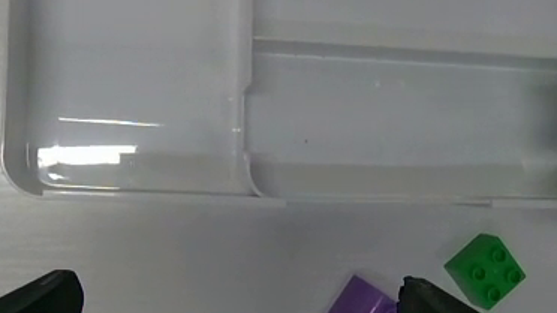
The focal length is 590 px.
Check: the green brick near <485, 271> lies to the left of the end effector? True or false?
false
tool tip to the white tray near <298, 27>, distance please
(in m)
0.211
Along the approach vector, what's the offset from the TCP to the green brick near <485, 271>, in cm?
11.1
